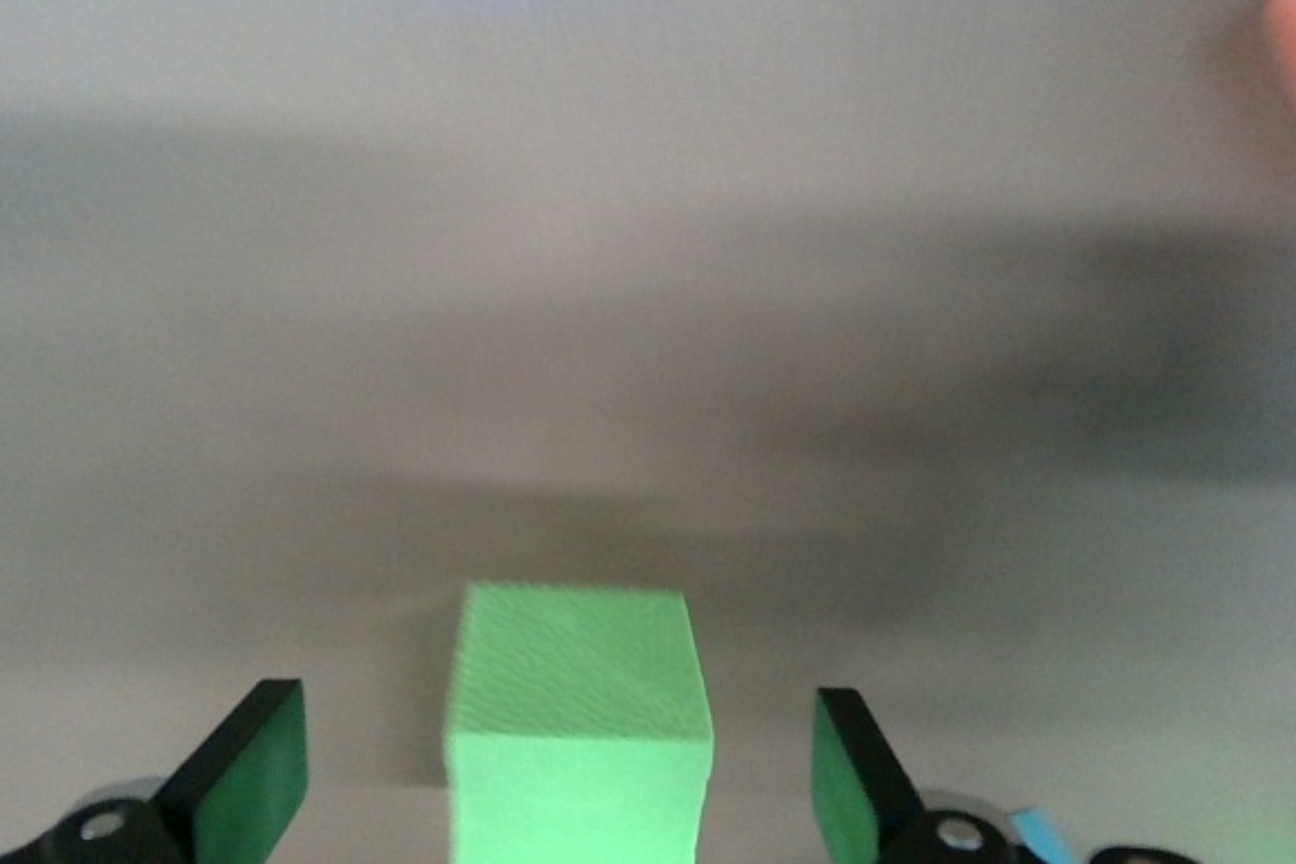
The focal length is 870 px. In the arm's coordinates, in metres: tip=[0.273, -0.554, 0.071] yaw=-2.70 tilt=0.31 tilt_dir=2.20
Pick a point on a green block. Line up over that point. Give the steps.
Green block: pixel (577, 778)
Going straight down, the gripper lands at: (560, 690)
Offset right in the picture ≈ 0.003 m
Offset up in the picture ≈ -0.014 m
Picture right, in the arm's axes = (cos(yaw), sin(yaw)) = (cos(-2.70), sin(-2.70)) = (-0.904, -0.427)
Picture up, in the arm's axes = (-sin(yaw), cos(yaw)) = (0.427, -0.904)
Move = offset right × picture right + offset up × picture up = 0.003 × (-0.904, -0.427) + (-0.014) × (0.427, -0.904) = (-0.009, 0.011) m
Goal = tip + move = (0.273, -0.554) + (-0.009, 0.011) = (0.264, -0.543) m
Length of the move = √((-0.009)² + 0.011²) = 0.014 m
Lined up before moving (within 0.02 m)? 0.014 < 0.02, so yes
